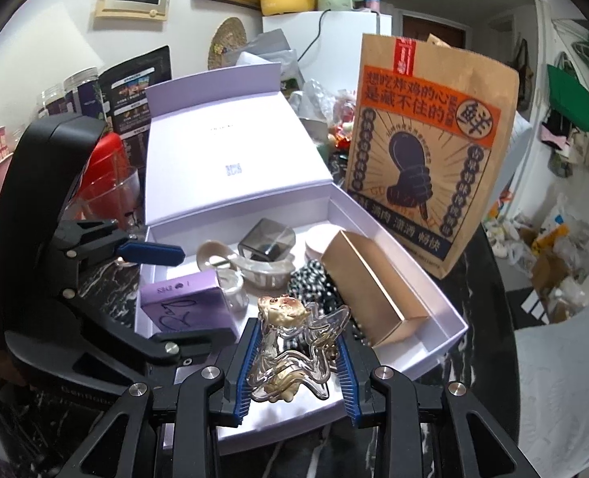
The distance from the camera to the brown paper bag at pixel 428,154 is 20.0 centimeters.
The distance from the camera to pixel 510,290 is 105.2 centimeters.
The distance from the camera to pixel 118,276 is 26.1 centimeters.
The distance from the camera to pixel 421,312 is 16.7 centimeters.
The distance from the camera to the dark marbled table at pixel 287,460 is 12.0 centimeters.
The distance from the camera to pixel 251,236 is 24.8 centimeters.
